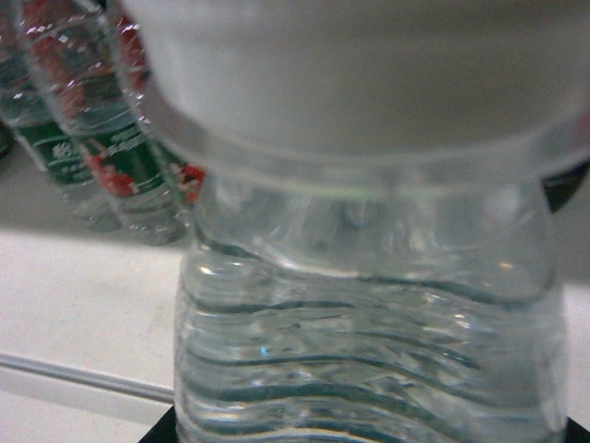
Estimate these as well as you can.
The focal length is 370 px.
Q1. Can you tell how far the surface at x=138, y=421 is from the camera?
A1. ~23.2 cm

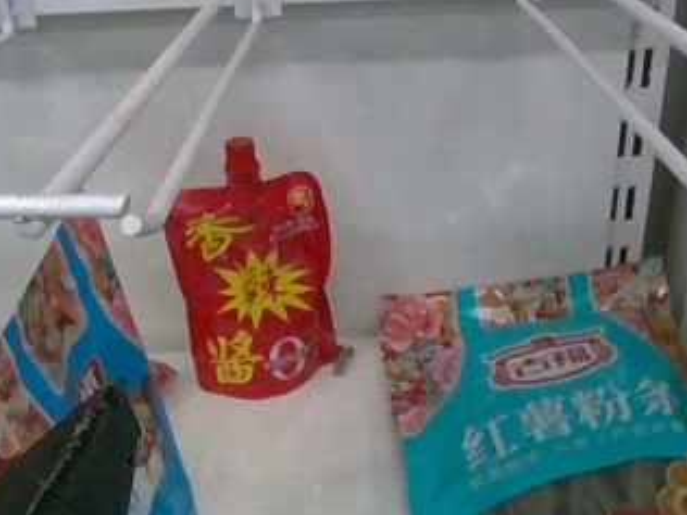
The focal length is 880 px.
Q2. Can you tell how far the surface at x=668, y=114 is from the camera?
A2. ~57.2 cm

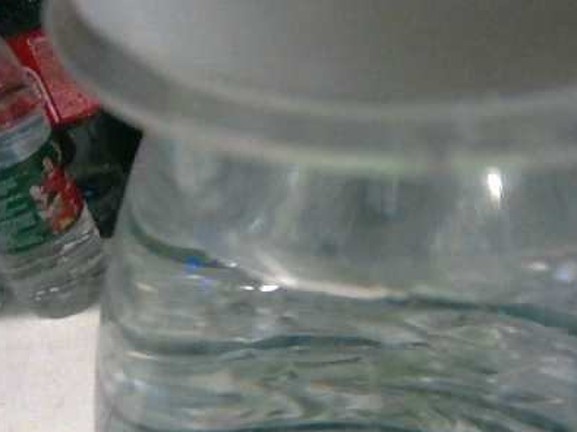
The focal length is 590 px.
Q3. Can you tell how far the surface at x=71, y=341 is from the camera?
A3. ~35.9 cm

